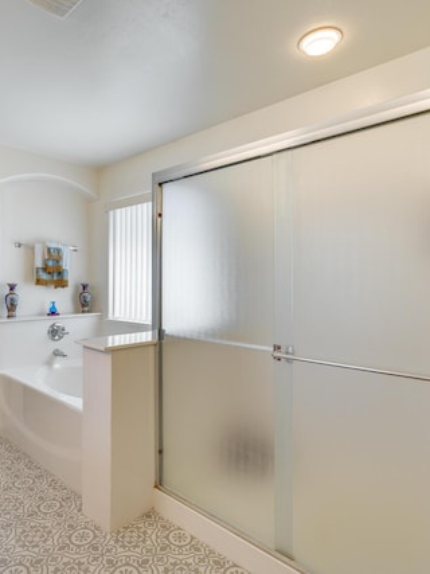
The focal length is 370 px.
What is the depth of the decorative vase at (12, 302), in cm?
349.0
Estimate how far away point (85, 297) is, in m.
4.055
